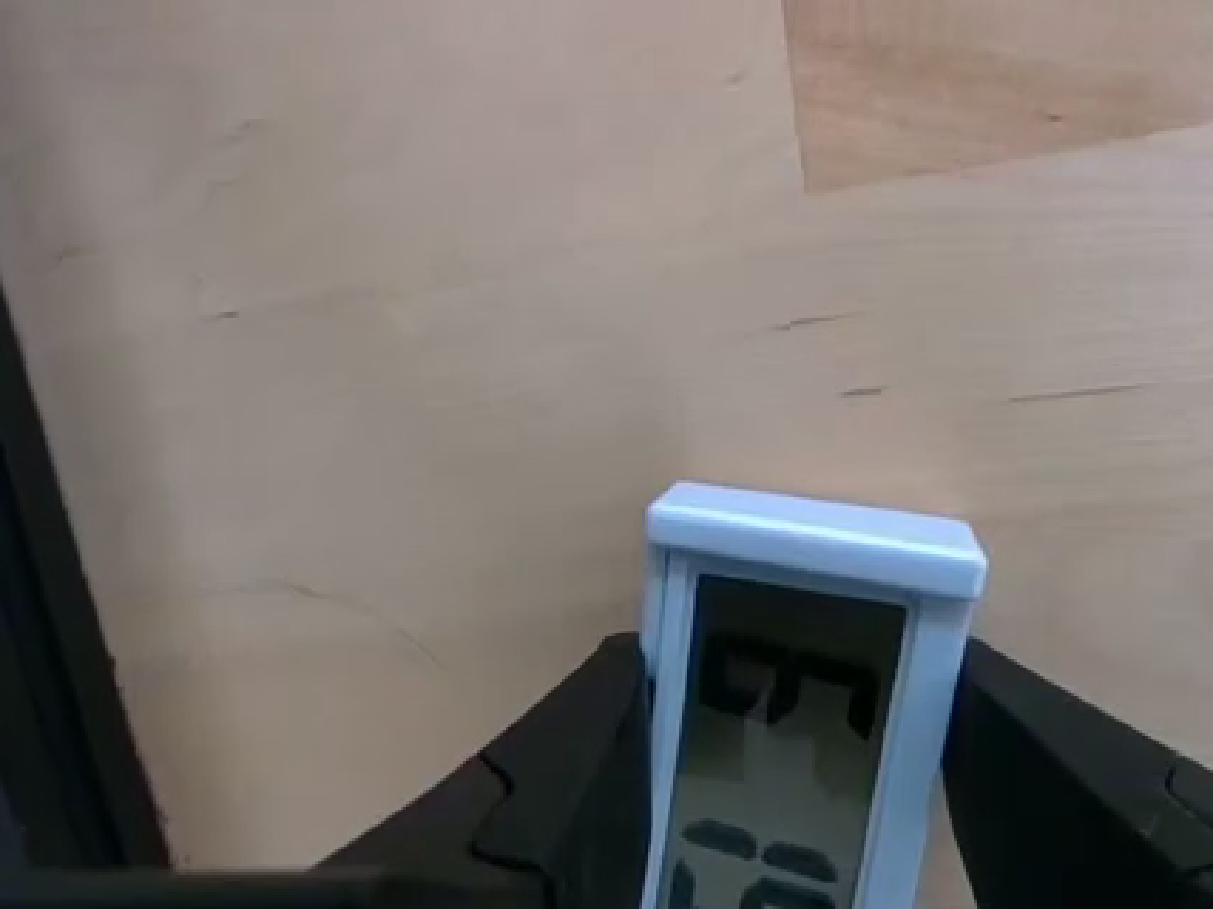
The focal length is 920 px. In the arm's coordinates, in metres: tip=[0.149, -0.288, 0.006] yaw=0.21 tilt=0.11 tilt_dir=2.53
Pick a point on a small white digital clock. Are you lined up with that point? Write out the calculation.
Small white digital clock: at (808, 600)
Going straight down, the gripper lands at: (791, 680)
Offset right in the picture ≈ 0.001 m
Offset up in the picture ≈ 0.015 m
Picture right, in the arm's axes = (cos(yaw), sin(yaw)) = (cos(0.21), sin(0.21)) = (0.978, 0.208)
Picture up, in the arm's axes = (-sin(yaw), cos(yaw)) = (-0.208, 0.978)
Move = offset right × picture right + offset up × picture up = 0.001 × (0.978, 0.208) + 0.015 × (-0.208, 0.978) = (-0.002, 0.015) m
Target = tip + move = (0.149, -0.288) + (-0.002, 0.015) = (0.147, -0.273) m
Distance to move = √((-0.002)² + 0.015²) = 0.015 m
Lined up (within 0.02 m)? 0.015 < 0.02, so yes
